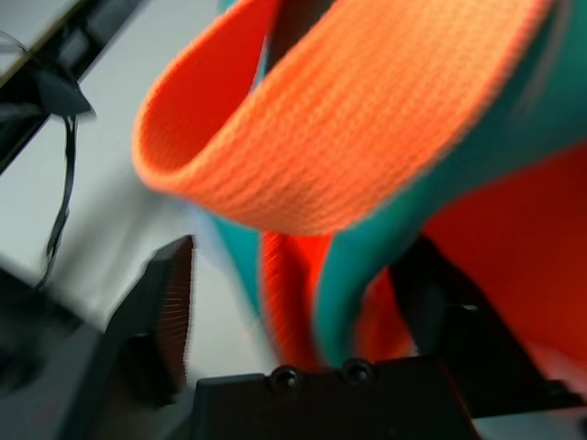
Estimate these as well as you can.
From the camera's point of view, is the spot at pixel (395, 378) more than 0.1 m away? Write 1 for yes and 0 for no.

0

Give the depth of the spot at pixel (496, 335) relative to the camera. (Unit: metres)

~0.074 m.

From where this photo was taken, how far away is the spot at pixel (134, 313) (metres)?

~0.082 m.

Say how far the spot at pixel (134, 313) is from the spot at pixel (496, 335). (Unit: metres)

~0.079 m.

